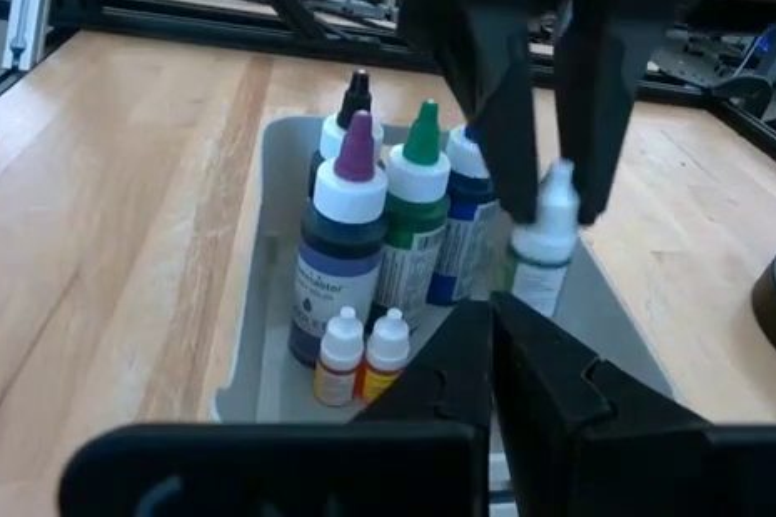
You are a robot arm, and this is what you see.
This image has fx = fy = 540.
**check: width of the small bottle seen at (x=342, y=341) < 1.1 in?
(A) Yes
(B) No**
(A)

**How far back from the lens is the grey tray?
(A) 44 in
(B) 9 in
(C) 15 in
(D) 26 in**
(B)

